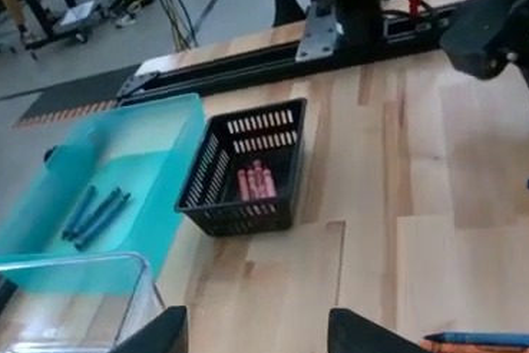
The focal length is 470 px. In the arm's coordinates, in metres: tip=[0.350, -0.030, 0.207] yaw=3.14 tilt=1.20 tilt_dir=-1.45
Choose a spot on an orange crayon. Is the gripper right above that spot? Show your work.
Orange crayon: pixel (495, 350)
Going straight down, the gripper lands: below the image
Error right in the image ≈ 0.108 m
Error up in the image ≈ 0.104 m
Image right, in the arm's axes = (cos(yaw), sin(yaw)) = (cos(3.14), sin(3.14)) = (-1.000, 0.002)
Image up, in the arm's axes = (-sin(yaw), cos(yaw)) = (-0.002, -1.000)
Move = error right · image right + error up · image up = 0.108 · (-1.000, 0.002) + 0.104 · (-0.002, -1.000) = (-0.108, -0.104) m
Goal = tip + move = (0.350, -0.030) + (-0.108, -0.104) = (0.242, -0.134) m
Length of the move = √((-0.108)² + (-0.104)²) = 0.150 m
Lined up (within 0.02 m)? 0.150 ≥ 0.02, so no
